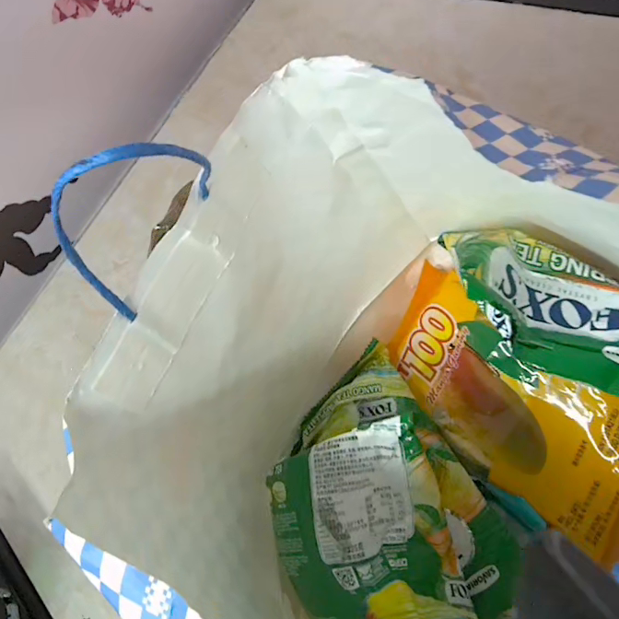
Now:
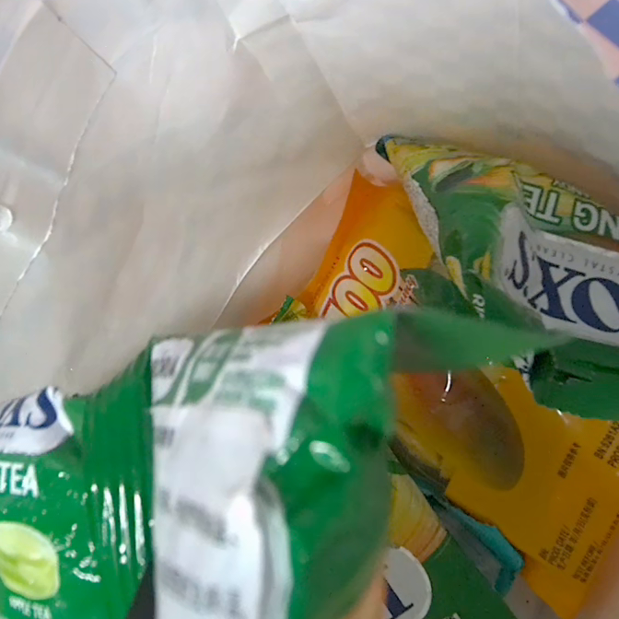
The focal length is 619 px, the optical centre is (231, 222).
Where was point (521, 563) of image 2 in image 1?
[545, 526]
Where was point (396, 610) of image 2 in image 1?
[457, 554]
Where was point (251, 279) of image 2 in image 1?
[355, 328]
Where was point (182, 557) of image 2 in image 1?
moved
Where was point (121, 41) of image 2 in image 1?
[273, 159]
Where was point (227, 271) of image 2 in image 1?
[335, 321]
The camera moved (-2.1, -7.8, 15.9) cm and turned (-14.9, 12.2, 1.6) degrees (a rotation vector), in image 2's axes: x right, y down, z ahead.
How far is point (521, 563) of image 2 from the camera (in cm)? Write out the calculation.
Match in image 1: (545, 526)
Lens distortion: small, but non-square pixels can throw off triangulation
Depth ≈ 26.9 cm
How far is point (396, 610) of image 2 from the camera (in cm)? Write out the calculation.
Match in image 1: (457, 554)
Lens distortion: small, but non-square pixels can throw off triangulation
Depth ≈ 27.1 cm
